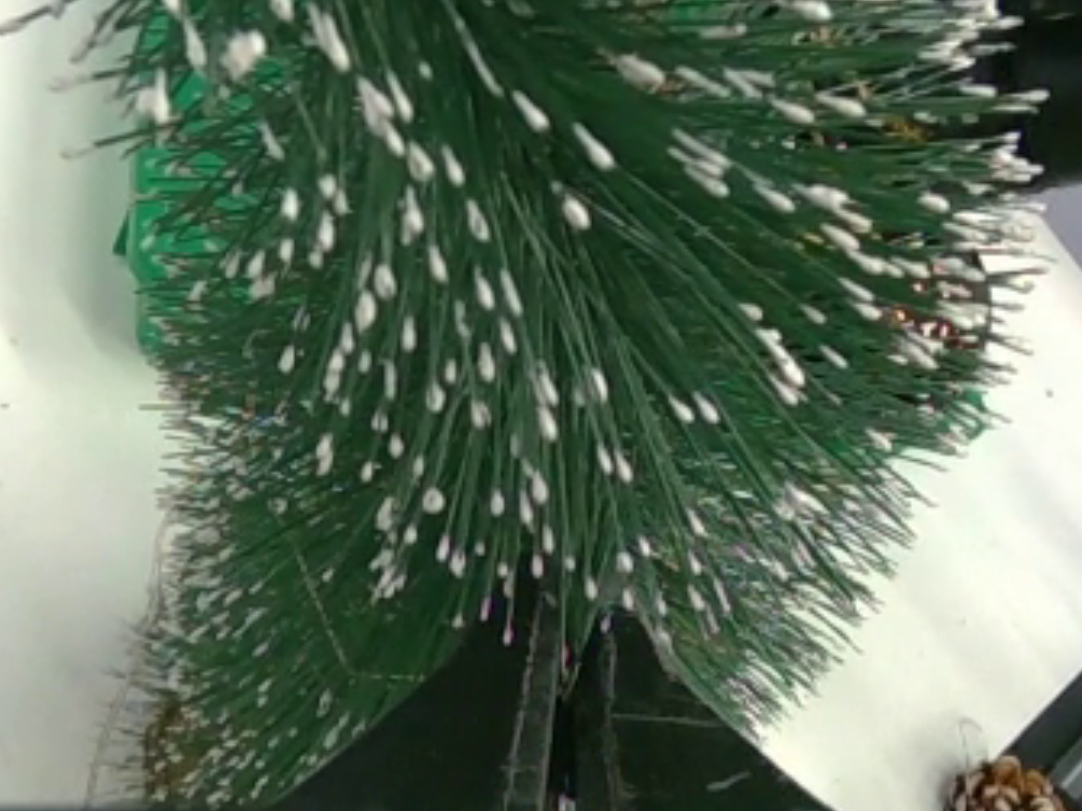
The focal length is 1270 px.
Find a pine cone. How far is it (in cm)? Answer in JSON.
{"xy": [1002, 806], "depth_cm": 50.1}
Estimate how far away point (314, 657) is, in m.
0.161
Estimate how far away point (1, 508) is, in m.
0.385
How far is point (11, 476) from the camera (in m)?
0.392
